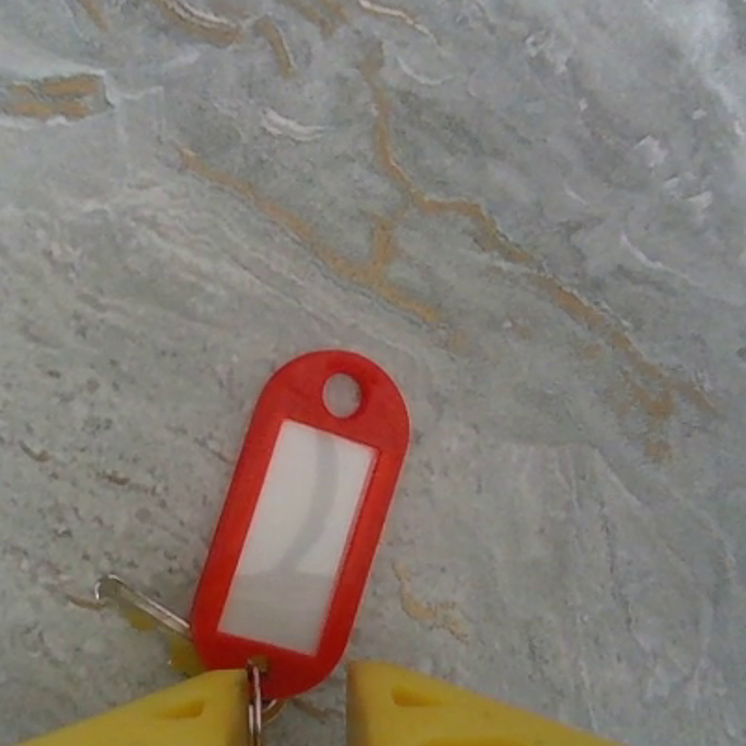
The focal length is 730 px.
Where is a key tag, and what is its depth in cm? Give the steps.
Position in the image: (313, 486)
Endpoints: (259, 657), (353, 353)
Apparent size = √((353 - 259)² + (657 - 353)²) = 318 px
Actual size ≈ 4.4 cm
Distance from the camera = focal length × actual size / apparent size = 730 × 4.4 / 318 = 10.1 cm
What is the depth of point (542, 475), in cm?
11.0
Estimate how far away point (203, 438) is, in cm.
9.8
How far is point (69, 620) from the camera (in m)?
0.10
